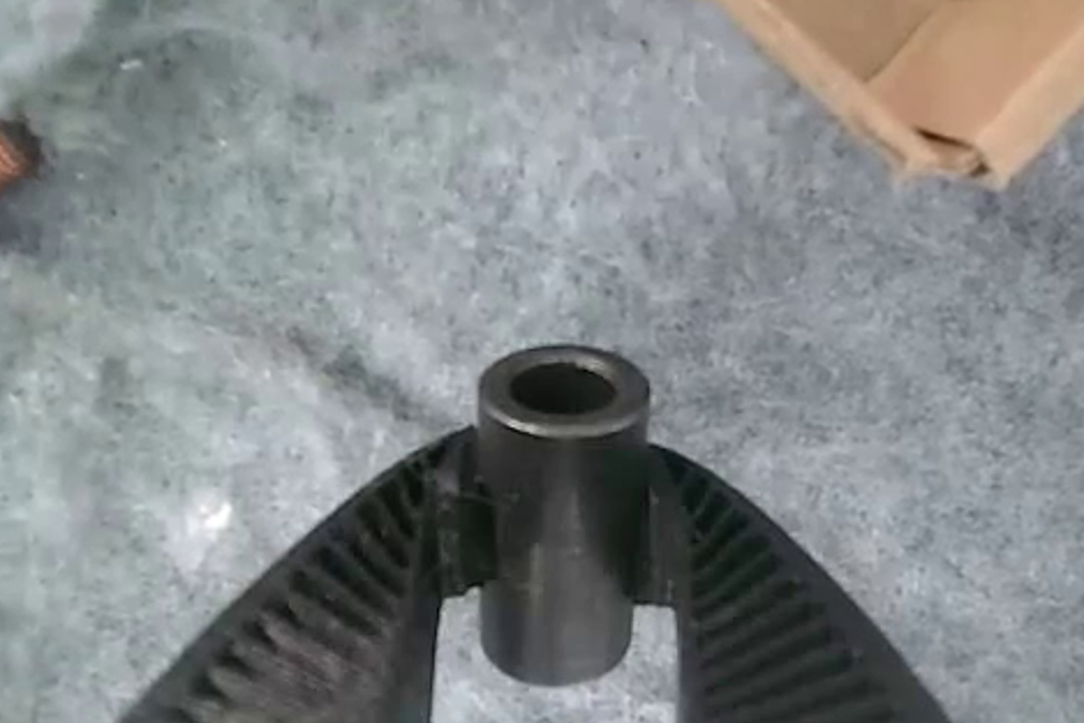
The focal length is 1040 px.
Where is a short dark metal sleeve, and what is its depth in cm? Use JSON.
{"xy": [565, 396], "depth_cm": 12.3}
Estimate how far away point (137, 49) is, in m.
0.140
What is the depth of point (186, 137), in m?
0.142
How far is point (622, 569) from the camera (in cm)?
11.9
